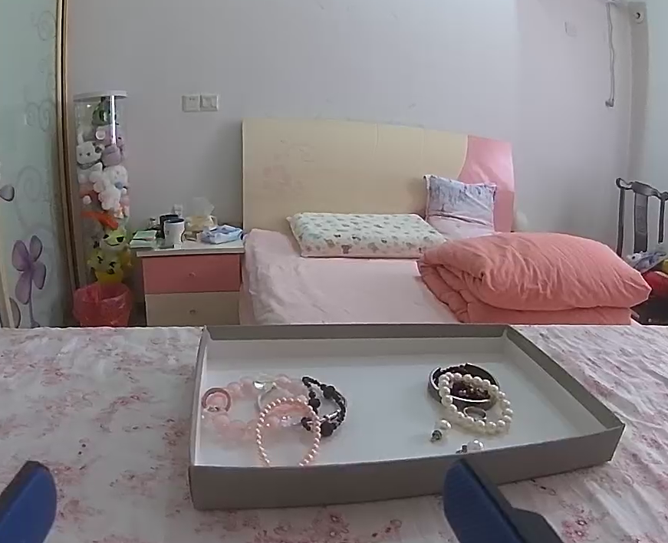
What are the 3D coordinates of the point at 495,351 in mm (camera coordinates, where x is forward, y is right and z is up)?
(487, 178, -81)

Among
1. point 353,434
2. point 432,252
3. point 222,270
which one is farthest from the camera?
point 222,270

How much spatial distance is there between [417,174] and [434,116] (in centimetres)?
35.9

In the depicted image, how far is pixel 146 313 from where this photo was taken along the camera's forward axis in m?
2.073

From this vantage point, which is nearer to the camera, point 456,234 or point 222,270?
point 222,270

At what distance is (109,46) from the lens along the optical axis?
194.4 centimetres

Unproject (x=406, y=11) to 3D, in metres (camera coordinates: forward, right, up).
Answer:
(2.245, 0.437, 1.401)

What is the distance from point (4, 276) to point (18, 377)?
1.277 metres

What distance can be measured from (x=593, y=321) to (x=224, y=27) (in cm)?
202.8

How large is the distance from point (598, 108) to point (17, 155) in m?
3.278

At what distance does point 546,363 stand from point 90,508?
1.344ft

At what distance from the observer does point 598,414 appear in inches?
13.41

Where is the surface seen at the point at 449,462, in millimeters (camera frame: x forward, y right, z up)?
(268, 75, -114)

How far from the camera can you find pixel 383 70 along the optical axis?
2.312 meters

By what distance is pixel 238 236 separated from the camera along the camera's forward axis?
7.021 feet

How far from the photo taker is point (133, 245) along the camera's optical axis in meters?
1.907

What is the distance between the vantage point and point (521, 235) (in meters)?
1.552

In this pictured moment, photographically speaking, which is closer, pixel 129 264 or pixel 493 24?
pixel 129 264

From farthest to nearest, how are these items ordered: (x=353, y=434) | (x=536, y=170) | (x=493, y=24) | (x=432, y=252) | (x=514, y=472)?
1. (x=536, y=170)
2. (x=493, y=24)
3. (x=432, y=252)
4. (x=353, y=434)
5. (x=514, y=472)

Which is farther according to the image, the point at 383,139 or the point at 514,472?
the point at 383,139

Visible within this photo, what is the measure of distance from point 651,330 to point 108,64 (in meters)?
2.350

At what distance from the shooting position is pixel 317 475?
0.824 feet

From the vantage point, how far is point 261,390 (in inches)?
14.92
